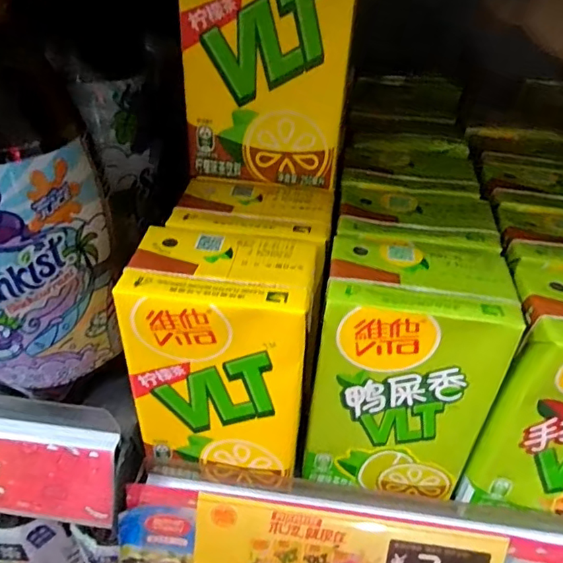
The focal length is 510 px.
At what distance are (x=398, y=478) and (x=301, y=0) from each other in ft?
0.620

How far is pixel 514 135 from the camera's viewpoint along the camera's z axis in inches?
11.42

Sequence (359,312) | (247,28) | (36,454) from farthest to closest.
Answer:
(36,454) → (247,28) → (359,312)

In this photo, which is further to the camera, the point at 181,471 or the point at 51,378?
the point at 181,471

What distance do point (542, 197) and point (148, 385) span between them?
0.188 metres

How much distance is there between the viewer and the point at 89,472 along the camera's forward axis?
21.3 centimetres

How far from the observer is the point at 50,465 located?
0.212m

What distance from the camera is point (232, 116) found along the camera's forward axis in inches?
8.32

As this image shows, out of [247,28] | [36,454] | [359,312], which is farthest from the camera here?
[36,454]

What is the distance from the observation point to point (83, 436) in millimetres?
210

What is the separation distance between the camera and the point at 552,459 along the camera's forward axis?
7.44 inches

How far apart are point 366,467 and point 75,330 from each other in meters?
0.130

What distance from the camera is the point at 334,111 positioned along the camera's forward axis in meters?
0.203

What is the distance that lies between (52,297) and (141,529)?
0.363 ft

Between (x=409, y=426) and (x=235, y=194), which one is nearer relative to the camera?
(x=409, y=426)

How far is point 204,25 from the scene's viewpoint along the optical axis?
7.52 inches

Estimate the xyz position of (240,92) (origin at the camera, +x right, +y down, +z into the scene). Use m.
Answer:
(-0.016, -0.075, 0.204)

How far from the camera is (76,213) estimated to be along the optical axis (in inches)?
6.97

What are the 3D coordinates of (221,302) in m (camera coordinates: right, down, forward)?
(-0.019, 0.007, 0.162)

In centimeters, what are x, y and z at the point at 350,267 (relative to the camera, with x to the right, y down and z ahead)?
(2.4, -0.5, 17.7)

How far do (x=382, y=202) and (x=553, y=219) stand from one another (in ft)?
0.232

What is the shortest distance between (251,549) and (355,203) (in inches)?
6.12

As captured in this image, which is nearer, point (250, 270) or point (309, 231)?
point (250, 270)
